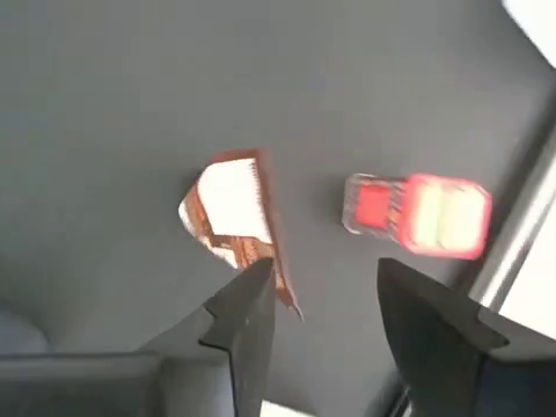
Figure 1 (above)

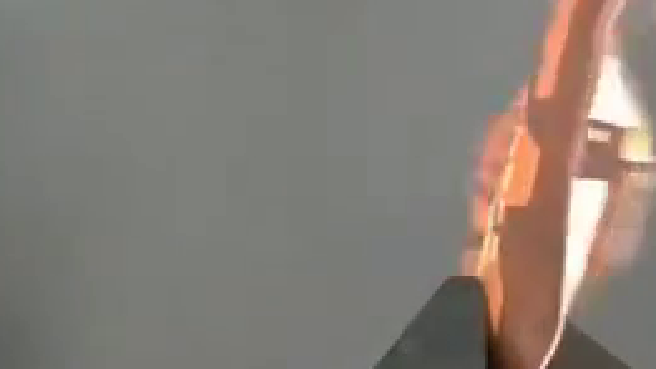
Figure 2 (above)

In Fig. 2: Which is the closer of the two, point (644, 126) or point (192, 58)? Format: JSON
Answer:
{"result": "point (644, 126)"}
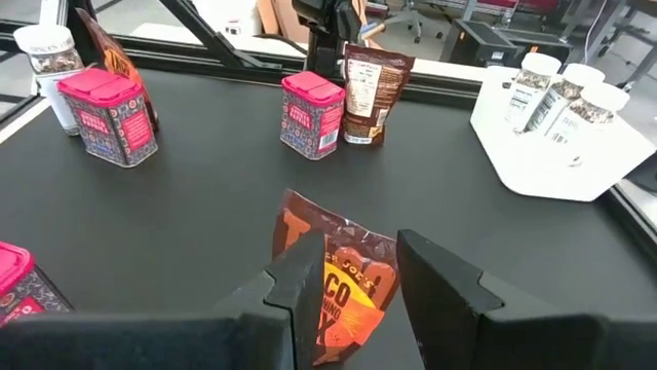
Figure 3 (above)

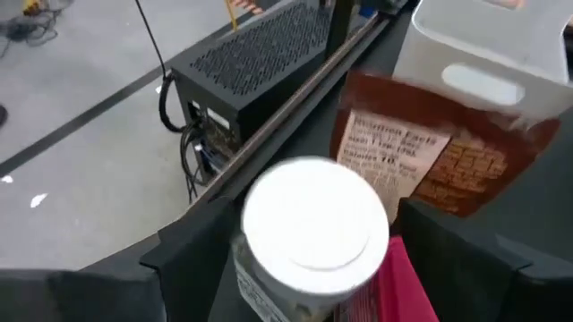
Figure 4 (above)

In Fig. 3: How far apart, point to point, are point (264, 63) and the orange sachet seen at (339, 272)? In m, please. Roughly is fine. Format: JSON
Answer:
{"result_m": 0.43}
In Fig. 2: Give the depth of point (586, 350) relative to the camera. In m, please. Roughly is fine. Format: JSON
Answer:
{"result_m": 0.08}
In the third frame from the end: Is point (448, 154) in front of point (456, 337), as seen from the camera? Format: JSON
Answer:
{"result": false}
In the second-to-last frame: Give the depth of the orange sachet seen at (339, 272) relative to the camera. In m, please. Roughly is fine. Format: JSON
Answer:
{"result_m": 0.19}
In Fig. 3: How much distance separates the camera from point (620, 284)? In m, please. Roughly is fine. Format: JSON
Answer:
{"result_m": 0.32}
